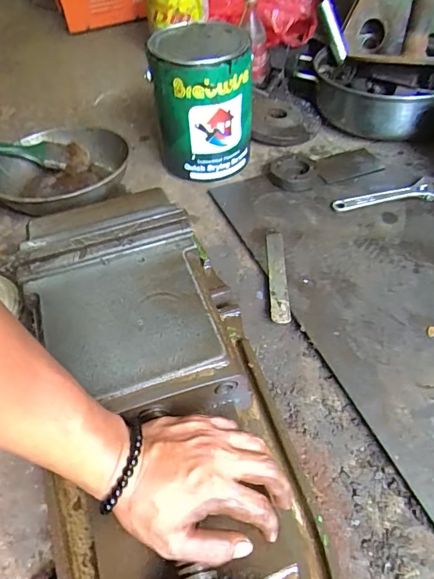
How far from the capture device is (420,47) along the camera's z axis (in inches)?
32.99

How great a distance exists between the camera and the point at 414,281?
0.629m

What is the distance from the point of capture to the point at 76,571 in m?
0.396

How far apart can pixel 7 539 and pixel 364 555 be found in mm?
351

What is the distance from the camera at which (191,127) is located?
0.728 meters

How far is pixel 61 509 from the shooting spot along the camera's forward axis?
42.6 centimetres

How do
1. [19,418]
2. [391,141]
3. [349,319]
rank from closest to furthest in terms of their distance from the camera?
[19,418], [349,319], [391,141]

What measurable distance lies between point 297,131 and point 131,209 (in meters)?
0.473

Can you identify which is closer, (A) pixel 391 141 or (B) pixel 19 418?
(B) pixel 19 418

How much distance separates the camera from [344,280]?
0.634 metres

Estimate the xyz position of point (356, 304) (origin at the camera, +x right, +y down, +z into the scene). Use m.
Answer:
(0.189, 0.021, 0.602)

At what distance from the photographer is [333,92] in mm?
887

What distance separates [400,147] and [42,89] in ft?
2.881

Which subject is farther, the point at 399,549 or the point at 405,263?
the point at 405,263

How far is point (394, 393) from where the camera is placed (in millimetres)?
507

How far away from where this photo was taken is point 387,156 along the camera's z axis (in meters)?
0.851

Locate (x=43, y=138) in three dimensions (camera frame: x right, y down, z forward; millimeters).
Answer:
(-338, -292, 867)

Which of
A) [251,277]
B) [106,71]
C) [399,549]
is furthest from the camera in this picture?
[106,71]

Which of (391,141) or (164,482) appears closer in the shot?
(164,482)

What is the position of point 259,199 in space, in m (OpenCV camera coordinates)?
(0.072, -0.155, 0.769)

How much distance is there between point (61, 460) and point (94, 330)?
0.171 meters

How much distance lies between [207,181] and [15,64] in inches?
31.42

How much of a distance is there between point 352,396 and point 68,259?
14.14 inches
